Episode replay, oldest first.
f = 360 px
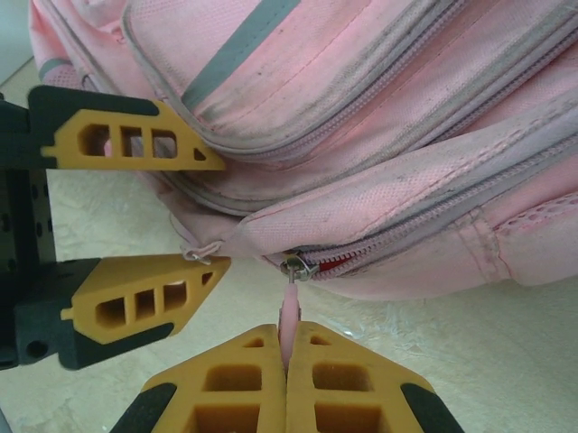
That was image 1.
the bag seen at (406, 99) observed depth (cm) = 11.2
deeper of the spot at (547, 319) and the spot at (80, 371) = spot at (80, 371)
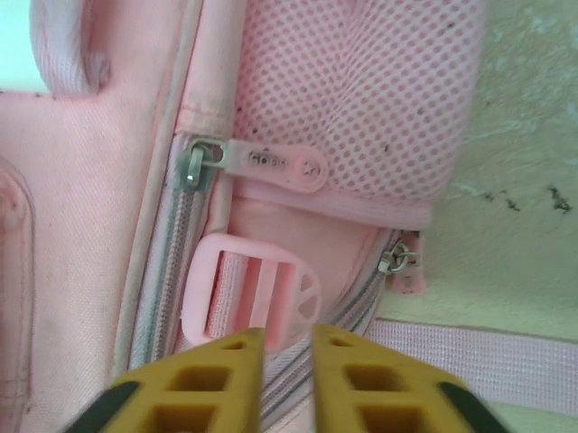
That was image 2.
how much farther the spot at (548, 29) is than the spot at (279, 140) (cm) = 3.5
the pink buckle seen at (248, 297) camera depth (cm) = 10.3
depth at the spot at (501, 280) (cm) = 14.1
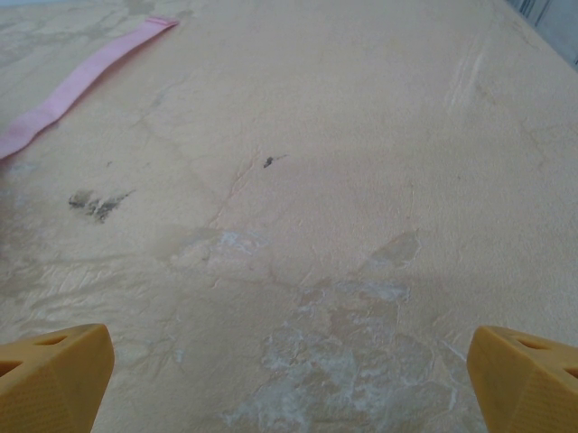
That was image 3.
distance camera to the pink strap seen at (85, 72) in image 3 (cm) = 26.9
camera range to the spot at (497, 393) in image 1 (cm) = 14.9
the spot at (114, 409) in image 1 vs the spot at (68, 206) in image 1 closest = spot at (114, 409) in image 1
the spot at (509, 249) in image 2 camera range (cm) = 14.1
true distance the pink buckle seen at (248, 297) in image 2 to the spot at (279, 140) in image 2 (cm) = 4.8
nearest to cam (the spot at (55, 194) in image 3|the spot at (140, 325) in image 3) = spot at (140, 325) in image 3
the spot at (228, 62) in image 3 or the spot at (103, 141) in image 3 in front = spot at (103, 141) in image 3
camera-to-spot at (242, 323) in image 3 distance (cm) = 15.2
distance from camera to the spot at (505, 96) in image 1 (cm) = 10.3
